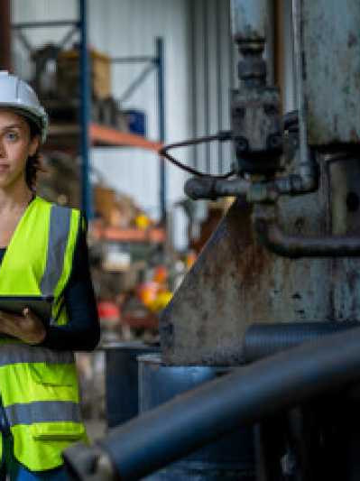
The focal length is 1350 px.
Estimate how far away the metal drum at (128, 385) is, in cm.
466.0
